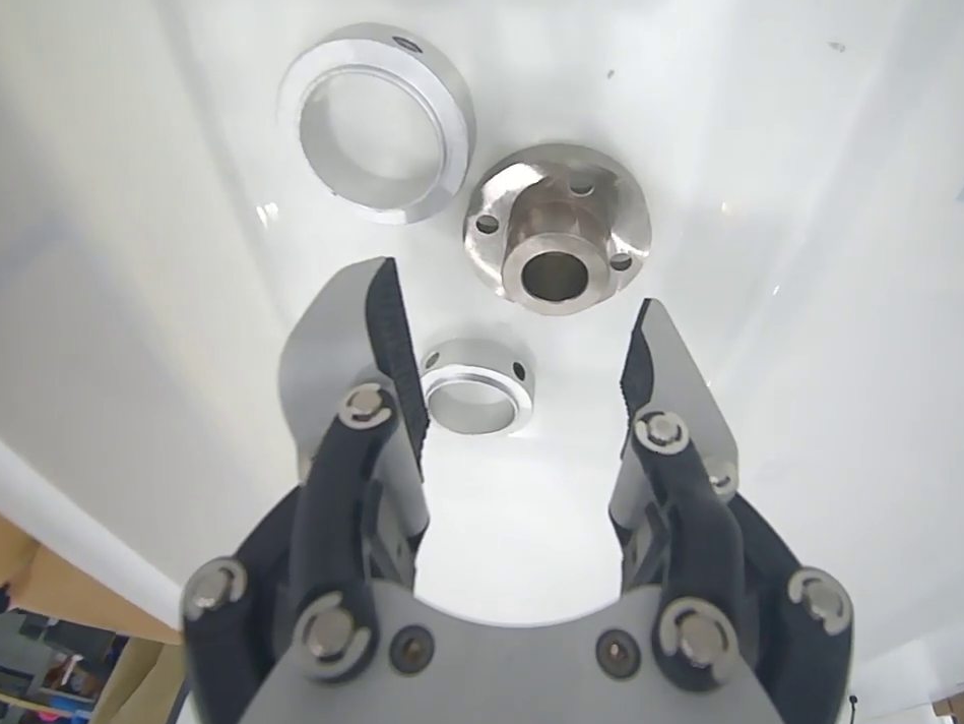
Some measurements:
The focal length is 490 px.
Width-wise, the flanged hub at (x=556, y=231) comes in at 5.6 centimeters.
In this image, the depth of the white tray at (x=794, y=73) is roughly 11.6 centimeters.
The flanged hub at (x=556, y=231) has a depth from the camera of 12.6 centimeters.
